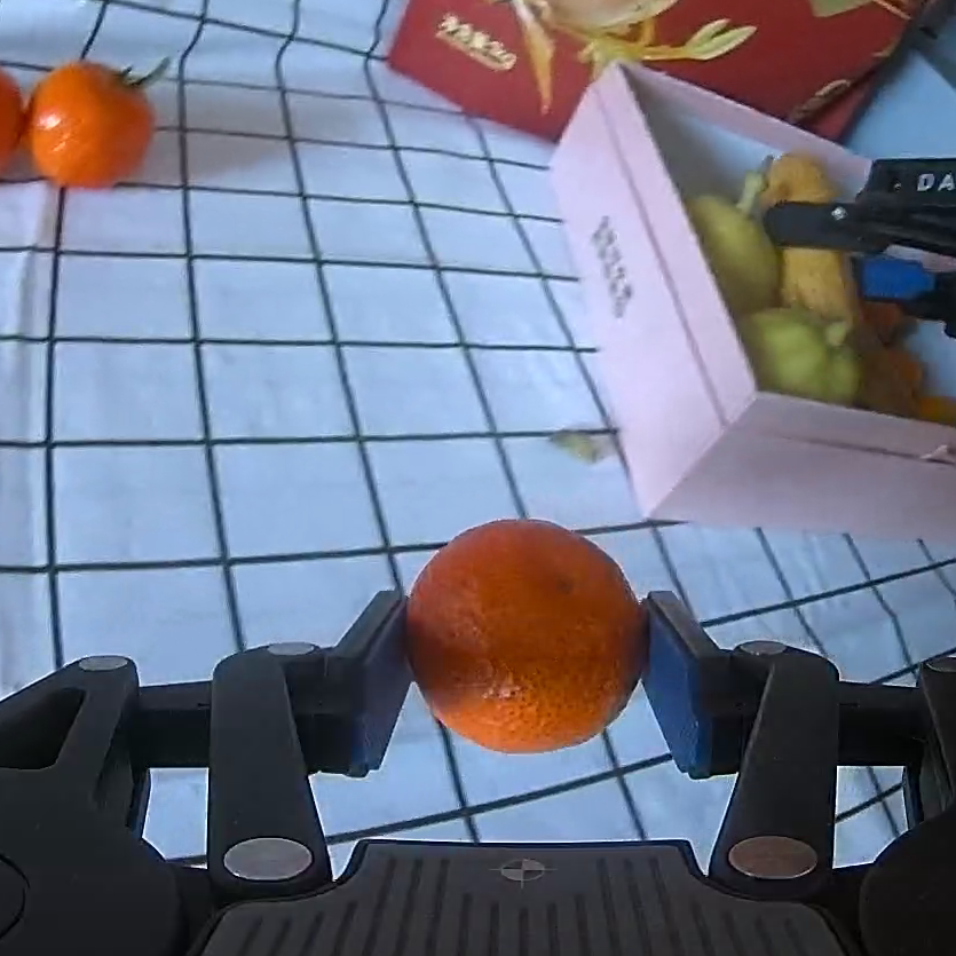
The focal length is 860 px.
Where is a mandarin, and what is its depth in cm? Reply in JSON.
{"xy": [526, 626], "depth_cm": 12.7}
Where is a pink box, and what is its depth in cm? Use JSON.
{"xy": [717, 450], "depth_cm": 25.9}
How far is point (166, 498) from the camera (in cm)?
22.1
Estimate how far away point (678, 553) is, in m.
0.284
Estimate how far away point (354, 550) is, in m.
0.237
